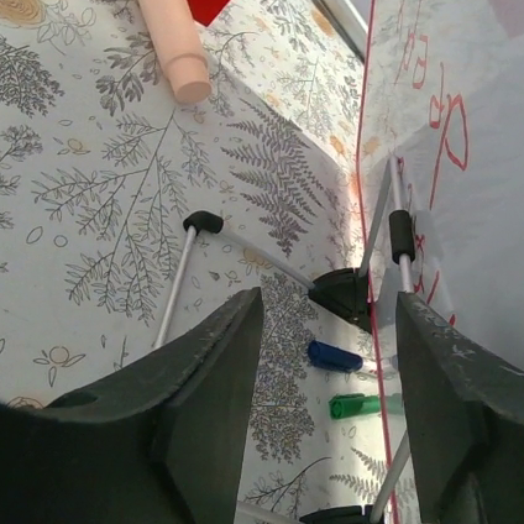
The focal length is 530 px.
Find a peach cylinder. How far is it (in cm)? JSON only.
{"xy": [166, 20], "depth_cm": 36.0}
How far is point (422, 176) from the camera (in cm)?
22.8
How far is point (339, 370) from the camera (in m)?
0.34
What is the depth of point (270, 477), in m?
0.26
